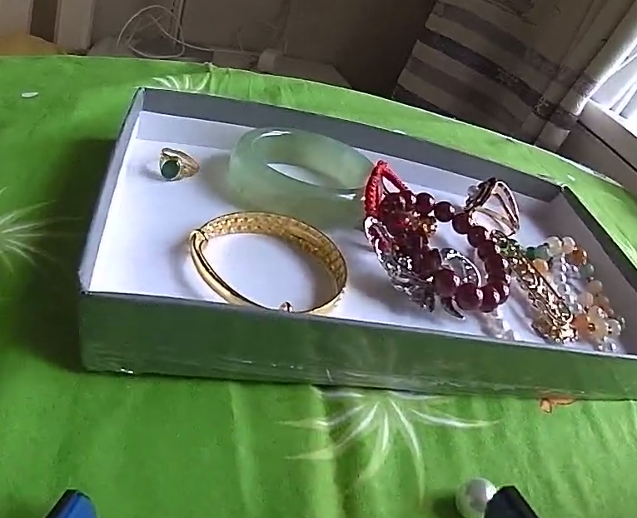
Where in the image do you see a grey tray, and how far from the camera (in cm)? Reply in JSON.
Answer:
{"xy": [377, 364], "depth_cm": 16.1}

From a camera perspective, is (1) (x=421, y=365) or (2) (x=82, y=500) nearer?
(2) (x=82, y=500)

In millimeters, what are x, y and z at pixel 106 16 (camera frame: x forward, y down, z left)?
(892, -508, 408)

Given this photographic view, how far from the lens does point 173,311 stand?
5.24 inches

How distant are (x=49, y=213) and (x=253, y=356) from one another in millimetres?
117

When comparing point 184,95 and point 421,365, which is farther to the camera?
point 184,95

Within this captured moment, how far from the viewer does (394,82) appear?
115.0cm

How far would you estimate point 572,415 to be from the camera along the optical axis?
196 millimetres

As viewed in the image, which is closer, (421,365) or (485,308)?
(421,365)

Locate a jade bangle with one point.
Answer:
(300, 166)

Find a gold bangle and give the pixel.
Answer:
[266, 260]

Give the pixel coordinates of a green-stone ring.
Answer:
(177, 166)

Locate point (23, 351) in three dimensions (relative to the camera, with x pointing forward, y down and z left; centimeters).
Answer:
(14.1, 2.6, 9.3)

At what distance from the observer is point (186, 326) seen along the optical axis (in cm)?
13.7

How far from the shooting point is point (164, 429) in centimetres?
13.7

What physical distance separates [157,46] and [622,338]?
0.894 m

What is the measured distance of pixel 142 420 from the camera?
5.36 inches

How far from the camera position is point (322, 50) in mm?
1069

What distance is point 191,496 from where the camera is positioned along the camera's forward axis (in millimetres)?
122

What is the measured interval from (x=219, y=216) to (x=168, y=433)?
0.323ft

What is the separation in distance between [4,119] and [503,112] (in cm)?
76.9
